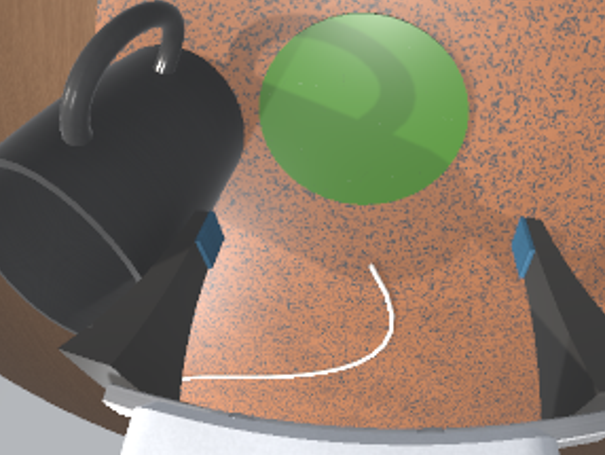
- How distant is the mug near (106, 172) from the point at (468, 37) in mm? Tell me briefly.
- About 154mm, straight-line.
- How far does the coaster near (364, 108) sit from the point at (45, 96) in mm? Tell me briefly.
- Somewhere around 1308mm.
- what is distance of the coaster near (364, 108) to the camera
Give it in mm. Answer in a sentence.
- It's 176mm away.
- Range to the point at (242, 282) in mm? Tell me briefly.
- About 282mm from the camera.
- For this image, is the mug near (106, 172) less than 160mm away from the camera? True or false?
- True.
